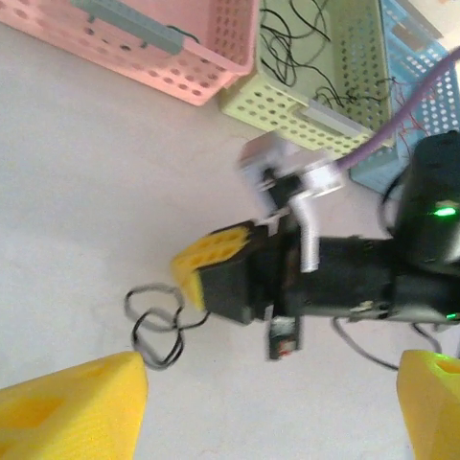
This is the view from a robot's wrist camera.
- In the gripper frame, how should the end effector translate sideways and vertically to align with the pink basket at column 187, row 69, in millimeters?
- Go 72mm left and 56mm up.
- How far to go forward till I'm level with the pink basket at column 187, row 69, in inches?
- 11.2in in the pointing direction.
